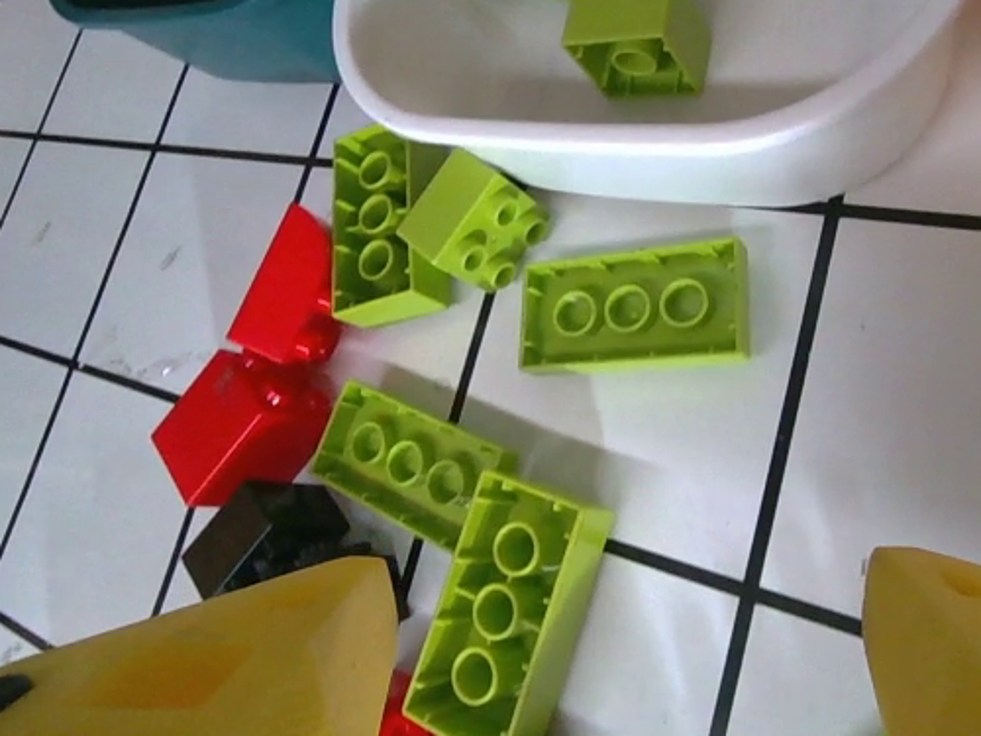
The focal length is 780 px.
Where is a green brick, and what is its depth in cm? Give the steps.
Position in the image: (497, 654)
Edge pixels: (440, 602), (574, 647)
Apparent span = √((574 - 440)² + (647 - 602)²) = 141 px
Real span ≈ 3.6 cm
Depth = focal length × real span / apparent span = 780 × 3.6 / 141 = 19.9 cm
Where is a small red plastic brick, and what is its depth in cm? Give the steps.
Position in the image: (287, 324)
Edge pixels: (273, 358), (331, 235)
Apparent span = √((331 - 273)² + (358 - 235)²) = 136 px
Real span ≈ 4.2 cm
Depth = focal length × real span / apparent span = 780 × 4.2 / 136 = 24.1 cm
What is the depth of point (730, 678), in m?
0.185
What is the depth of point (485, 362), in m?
0.238
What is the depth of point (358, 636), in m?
0.082
